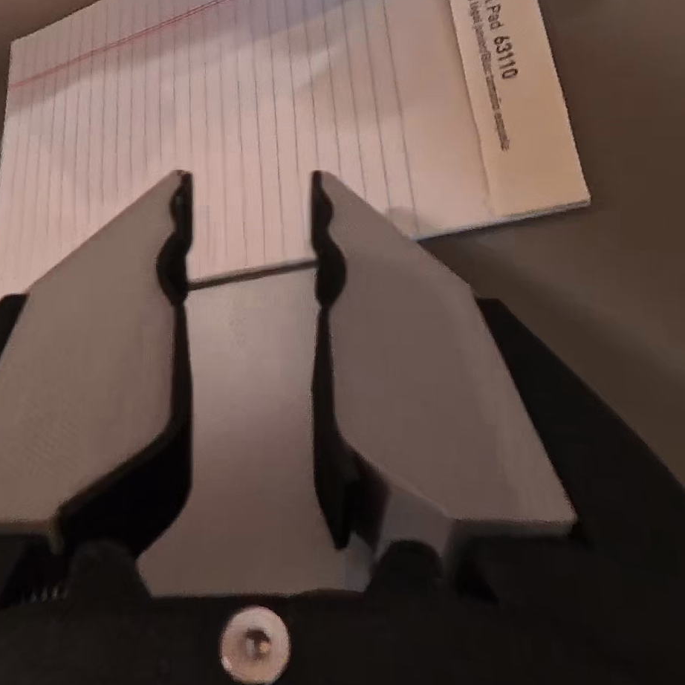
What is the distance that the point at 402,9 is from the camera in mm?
173

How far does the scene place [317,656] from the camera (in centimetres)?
5.5

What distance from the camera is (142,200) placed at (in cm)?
11.1

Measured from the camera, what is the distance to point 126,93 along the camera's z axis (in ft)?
0.675

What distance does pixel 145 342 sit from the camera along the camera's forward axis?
83 mm

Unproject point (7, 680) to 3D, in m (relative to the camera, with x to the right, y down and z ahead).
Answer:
(-0.027, 0.026, 0.050)

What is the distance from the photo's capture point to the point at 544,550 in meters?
0.070

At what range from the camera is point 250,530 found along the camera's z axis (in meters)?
0.173

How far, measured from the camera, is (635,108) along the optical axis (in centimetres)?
15.1

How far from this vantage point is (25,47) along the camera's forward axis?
9.04 inches
